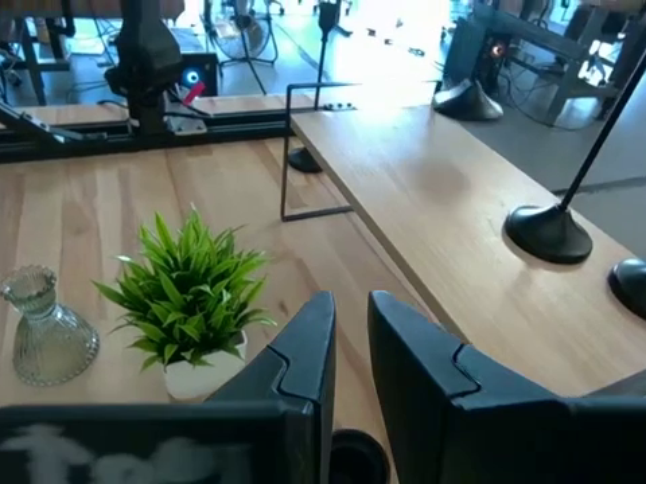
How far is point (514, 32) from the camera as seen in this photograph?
322.6 cm

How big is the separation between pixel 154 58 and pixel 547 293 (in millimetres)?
560

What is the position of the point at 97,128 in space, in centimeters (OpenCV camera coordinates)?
(-35.6, -17.9, 68.2)

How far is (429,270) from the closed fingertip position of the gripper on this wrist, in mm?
219

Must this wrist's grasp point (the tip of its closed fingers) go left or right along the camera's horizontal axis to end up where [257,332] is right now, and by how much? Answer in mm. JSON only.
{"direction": "left", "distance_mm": 75}

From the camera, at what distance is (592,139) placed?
120.53 inches

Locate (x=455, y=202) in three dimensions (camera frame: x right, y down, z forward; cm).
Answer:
(11.8, -3.6, 39.3)

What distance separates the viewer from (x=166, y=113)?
2.270ft

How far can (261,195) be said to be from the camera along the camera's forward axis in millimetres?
624

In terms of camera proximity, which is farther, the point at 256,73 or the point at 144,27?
the point at 256,73

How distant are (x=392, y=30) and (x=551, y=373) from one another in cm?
468.5

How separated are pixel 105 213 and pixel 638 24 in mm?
3857

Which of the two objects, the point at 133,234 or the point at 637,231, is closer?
the point at 133,234

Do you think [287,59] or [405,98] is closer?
[405,98]

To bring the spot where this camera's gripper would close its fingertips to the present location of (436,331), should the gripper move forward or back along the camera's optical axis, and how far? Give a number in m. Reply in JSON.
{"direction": "back", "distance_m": 0.028}

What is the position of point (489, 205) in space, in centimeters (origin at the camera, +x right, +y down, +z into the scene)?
(15.0, -3.4, 39.5)

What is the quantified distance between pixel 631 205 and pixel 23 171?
275.6 cm

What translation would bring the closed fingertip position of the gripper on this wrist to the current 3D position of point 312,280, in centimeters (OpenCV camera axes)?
(-2.1, 2.6, 39.5)

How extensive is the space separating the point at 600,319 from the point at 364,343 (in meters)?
0.212

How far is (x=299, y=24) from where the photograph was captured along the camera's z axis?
4360mm

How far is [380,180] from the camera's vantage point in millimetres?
408

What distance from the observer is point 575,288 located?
12.62 inches

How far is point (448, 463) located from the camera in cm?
6.3

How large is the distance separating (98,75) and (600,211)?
2.946 meters

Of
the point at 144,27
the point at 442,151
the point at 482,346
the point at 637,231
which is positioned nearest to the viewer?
the point at 482,346

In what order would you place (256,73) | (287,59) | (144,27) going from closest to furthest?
(144,27) < (256,73) < (287,59)

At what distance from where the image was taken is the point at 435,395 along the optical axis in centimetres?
6.6
